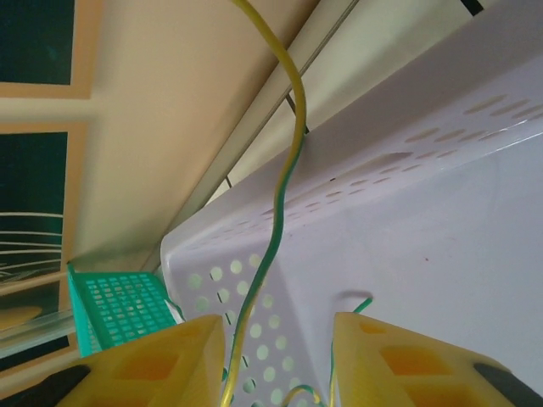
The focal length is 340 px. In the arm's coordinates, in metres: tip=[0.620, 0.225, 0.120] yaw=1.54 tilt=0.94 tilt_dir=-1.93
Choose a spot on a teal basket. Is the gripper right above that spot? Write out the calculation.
Teal basket: at (120, 307)
Going straight down, the gripper lands at: (445, 254)
Gap right in the picture ≈ -0.328 m
Gap up in the picture ≈ -0.137 m
Picture right, in the arm's axes = (cos(yaw), sin(yaw)) = (cos(1.54), sin(1.54)) = (0.031, 1.000)
Picture up, in the arm's axes = (-sin(yaw), cos(yaw)) = (-1.000, 0.031)
Move = gap right × picture right + gap up × picture up = -0.328 × (0.031, 1.000) + (-0.137) × (-1.000, 0.031) = (0.127, -0.332) m
Goal = tip + move = (0.620, 0.225) + (0.127, -0.332) = (0.747, -0.107) m
Length of the move = √(0.127² + (-0.332)²) = 0.355 m
Lined up (within 0.02 m)? 0.355 ≥ 0.02, so no
